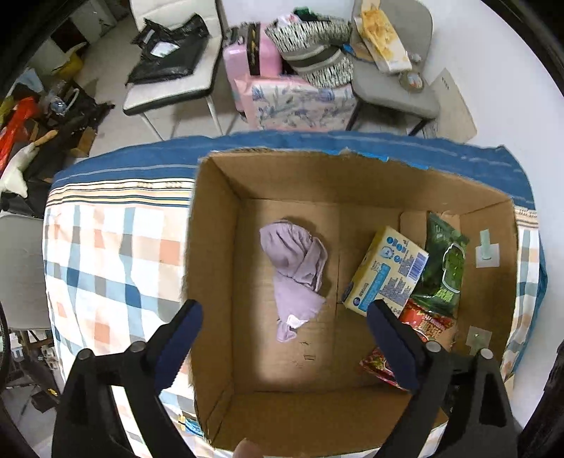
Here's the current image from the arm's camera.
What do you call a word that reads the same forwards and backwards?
A palindrome

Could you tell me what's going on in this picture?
Black gripper jaws reach over an open cardboard box holding a purple cloth and some packaged items, on a table with a checked cloth, with chairs and bags behind it.

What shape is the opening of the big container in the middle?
Roughly rectangular

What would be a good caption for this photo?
A gripper hovers over an open carton of assorted goods.

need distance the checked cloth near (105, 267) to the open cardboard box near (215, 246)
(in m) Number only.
0.206

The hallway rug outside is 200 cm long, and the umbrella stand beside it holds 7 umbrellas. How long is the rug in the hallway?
The hallway rug is 200 cm long.

